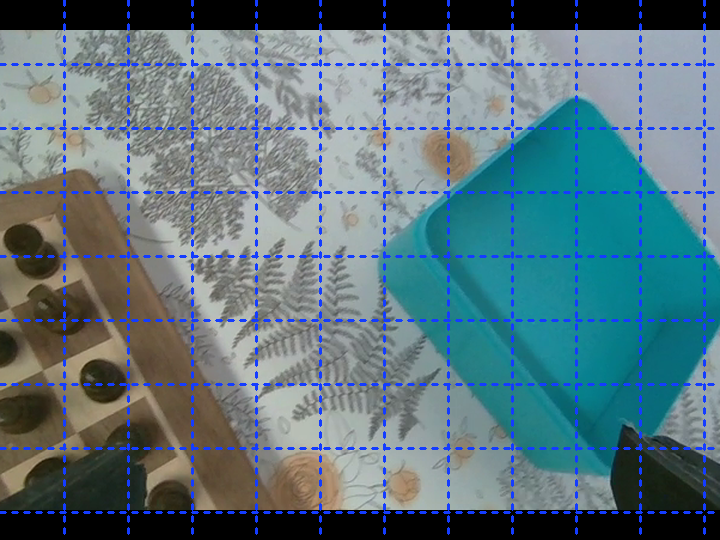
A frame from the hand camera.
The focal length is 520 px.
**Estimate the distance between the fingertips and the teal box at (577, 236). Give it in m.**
0.328 m.

